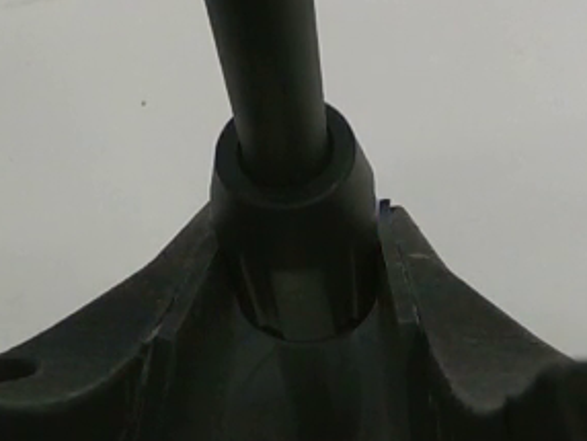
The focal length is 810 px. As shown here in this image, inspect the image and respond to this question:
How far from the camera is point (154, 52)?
1.203 ft

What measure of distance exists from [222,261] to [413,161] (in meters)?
0.210

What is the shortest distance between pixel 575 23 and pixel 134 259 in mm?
212

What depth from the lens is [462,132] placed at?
0.323 meters

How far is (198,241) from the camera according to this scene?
125 mm

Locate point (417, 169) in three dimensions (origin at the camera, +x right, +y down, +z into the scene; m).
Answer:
(0.050, -0.021, 0.319)

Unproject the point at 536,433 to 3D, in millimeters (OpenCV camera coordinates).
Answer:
(11, 10, 38)

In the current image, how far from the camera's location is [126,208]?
1.087 feet

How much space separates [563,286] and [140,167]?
175 millimetres

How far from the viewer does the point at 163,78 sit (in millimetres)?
359

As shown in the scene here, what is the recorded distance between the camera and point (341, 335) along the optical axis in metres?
0.139

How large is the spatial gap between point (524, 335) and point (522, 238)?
220 millimetres

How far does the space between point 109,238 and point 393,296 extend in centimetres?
24.0

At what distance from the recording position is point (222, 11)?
8.9 cm

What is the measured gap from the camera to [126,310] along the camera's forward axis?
0.319ft

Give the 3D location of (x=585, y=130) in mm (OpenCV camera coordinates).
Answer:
(118, -36, 315)

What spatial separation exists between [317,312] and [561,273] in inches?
7.31

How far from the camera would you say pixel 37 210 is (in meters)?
0.337
